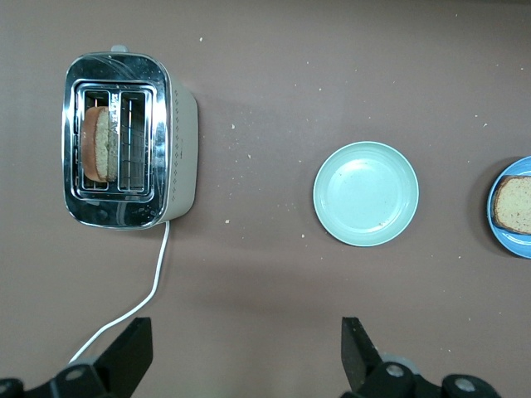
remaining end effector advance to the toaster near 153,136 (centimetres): 29.3
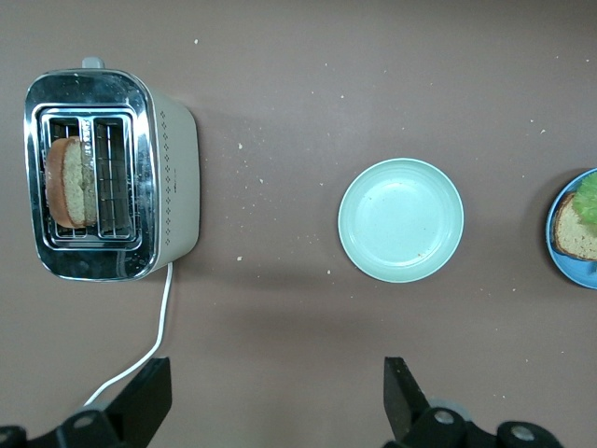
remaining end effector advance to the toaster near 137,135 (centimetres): 25.8
